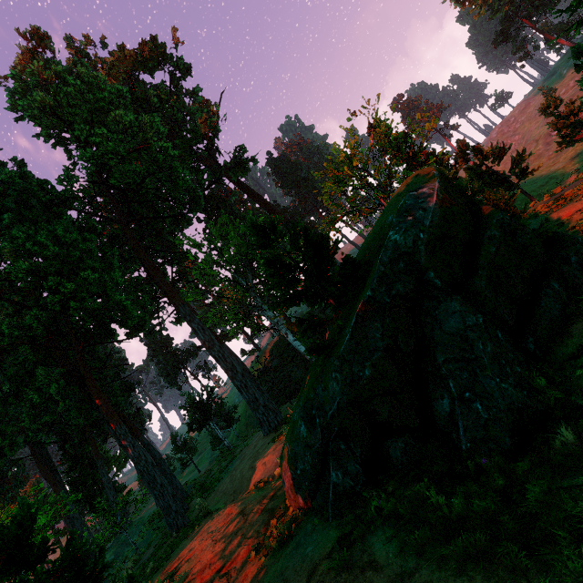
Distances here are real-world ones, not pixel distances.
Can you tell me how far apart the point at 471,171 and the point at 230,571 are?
28.7 meters

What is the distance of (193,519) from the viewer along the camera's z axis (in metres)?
13.8

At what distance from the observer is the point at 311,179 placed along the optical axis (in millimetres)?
54688

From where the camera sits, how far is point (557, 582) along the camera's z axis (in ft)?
7.94

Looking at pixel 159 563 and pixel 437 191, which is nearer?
pixel 437 191

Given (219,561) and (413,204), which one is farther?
(219,561)

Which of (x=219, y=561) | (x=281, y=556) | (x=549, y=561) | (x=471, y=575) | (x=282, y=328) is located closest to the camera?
(x=549, y=561)

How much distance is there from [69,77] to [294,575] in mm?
32791

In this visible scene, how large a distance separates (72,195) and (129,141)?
6.82 m

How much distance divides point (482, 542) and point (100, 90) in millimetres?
34766

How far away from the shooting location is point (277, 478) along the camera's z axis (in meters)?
10.8

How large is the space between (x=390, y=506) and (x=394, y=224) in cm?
508

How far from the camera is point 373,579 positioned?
3570mm

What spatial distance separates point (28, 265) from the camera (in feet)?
52.6

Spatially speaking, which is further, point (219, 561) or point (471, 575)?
point (219, 561)

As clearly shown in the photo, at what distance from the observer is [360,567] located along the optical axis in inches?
153

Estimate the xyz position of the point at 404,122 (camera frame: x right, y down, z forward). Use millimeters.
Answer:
(26557, -39890, 68812)

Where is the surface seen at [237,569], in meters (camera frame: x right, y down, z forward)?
(-1.29, 6.61, 6.93)

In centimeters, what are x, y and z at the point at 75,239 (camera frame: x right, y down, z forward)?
(-1406, -340, 1894)

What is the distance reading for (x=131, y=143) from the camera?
26.1 meters

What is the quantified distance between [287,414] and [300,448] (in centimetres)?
1303

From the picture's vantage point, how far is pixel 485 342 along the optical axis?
4.87 meters

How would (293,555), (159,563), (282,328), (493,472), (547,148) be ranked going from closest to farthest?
(493,472)
(293,555)
(159,563)
(282,328)
(547,148)
